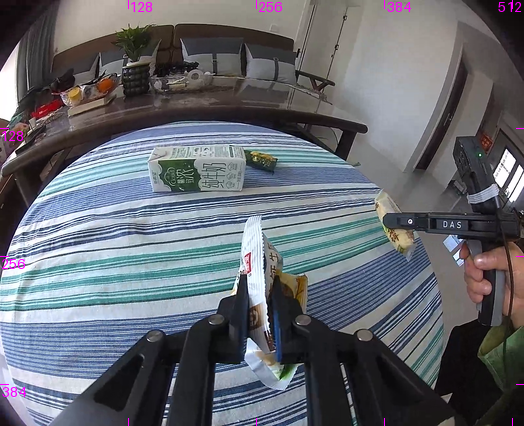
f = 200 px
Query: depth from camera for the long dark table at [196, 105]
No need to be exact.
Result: 42 cm
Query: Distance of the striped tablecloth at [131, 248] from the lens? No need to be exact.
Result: 17 cm
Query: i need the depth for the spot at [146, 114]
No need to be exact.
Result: 36 cm
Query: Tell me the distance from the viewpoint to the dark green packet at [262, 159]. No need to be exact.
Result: 29 cm
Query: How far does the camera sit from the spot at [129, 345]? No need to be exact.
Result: 11 cm
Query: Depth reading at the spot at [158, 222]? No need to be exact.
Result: 20 cm
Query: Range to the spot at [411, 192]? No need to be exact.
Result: 153 cm
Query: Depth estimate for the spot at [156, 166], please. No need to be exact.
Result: 20 cm
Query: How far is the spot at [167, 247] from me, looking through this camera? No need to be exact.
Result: 18 cm
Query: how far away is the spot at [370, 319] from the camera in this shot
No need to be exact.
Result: 16 cm
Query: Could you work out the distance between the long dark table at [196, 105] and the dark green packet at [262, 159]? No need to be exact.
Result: 29 cm
